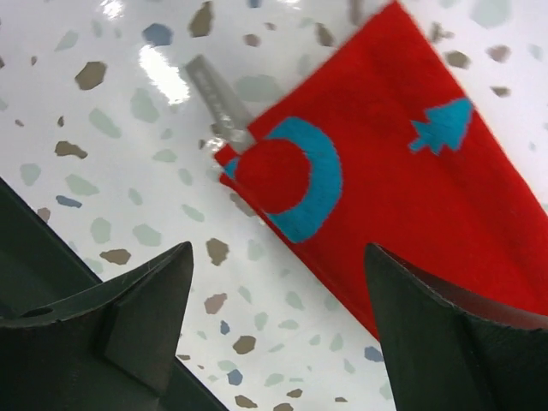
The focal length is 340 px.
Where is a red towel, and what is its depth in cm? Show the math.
Location: (378, 153)
Edges: (325, 284), (492, 137)
Size in the image = sqrt((492 - 325)^2 + (284 - 137)^2) = 222 px
Physical size ≈ 13.1 cm
Depth = focal length * physical size / size in the image = 340 * 13.1 / 222 = 20.1 cm
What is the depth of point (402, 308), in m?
0.101
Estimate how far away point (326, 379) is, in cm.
25.9
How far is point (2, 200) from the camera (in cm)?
21.4
